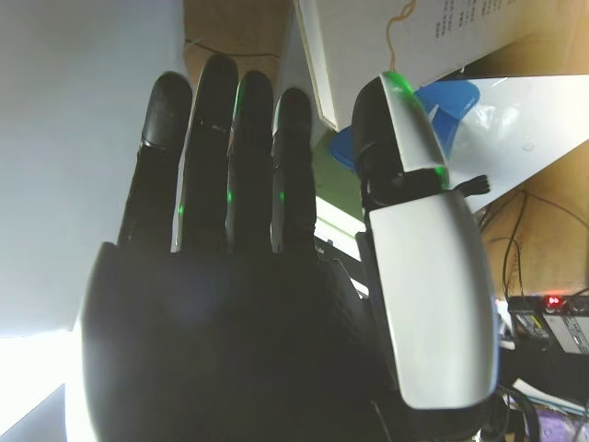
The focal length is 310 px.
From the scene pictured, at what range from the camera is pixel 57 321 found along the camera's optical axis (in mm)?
323

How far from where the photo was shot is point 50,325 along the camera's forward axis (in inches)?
12.43

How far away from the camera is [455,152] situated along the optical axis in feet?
1.601

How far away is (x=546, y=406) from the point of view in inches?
34.67

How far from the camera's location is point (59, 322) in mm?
327

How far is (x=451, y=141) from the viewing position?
44.6cm

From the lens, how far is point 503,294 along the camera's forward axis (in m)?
0.791

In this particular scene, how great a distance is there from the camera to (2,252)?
0.783 ft

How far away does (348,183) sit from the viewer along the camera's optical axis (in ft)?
1.347

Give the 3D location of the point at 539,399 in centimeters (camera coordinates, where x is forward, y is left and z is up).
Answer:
(87.5, -69.6, -46.2)
